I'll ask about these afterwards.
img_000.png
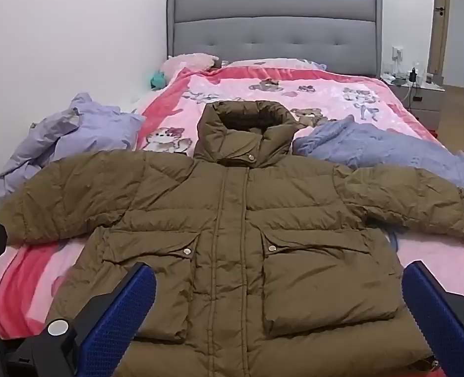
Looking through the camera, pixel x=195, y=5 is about 1.93 m away.
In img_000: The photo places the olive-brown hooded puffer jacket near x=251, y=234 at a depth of 0.56 m.
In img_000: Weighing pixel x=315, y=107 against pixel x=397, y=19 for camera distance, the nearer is pixel x=315, y=107.
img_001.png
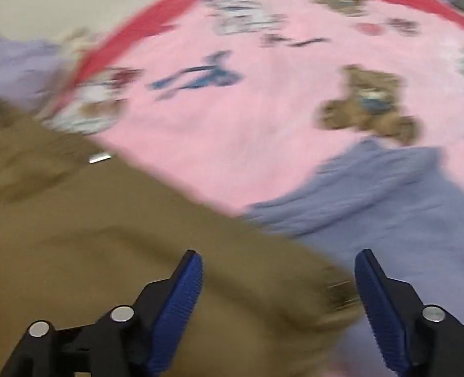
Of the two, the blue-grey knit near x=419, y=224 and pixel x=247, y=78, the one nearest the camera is the blue-grey knit near x=419, y=224.
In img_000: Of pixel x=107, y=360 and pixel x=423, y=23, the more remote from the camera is pixel x=423, y=23.
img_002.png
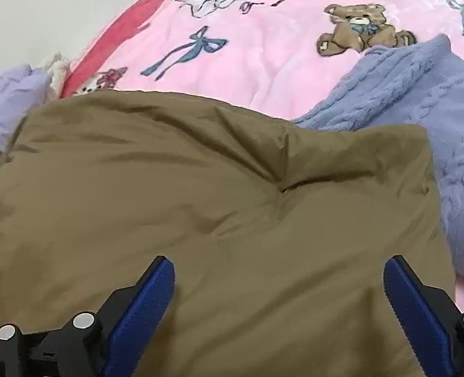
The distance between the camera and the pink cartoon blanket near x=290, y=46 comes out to 0.50 m.
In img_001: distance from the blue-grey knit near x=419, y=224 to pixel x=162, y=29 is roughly 0.79 m
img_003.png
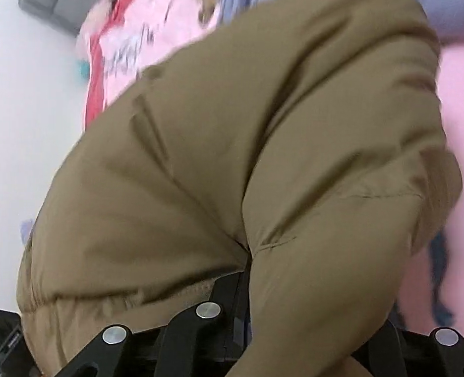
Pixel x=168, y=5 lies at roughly 0.79 m from the camera.
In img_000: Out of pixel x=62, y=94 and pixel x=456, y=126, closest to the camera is pixel x=62, y=94.
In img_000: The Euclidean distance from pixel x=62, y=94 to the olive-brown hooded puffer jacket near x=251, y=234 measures 0.97 m.
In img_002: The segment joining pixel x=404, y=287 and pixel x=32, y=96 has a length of 0.65 m.
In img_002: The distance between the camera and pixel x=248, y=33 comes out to 0.57 m.
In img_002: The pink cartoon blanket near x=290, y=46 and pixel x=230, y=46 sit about 0.12 m from each other.
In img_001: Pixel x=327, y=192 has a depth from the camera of 0.37 m.
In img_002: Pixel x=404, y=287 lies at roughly 0.09 m from the camera.
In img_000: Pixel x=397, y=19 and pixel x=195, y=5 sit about 1.55 m from each other.
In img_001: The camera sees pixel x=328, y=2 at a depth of 0.80 m.
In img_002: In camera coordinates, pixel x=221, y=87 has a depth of 0.48 m.
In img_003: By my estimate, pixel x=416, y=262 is 0.24 m from the camera.
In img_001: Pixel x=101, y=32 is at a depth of 0.81 m.
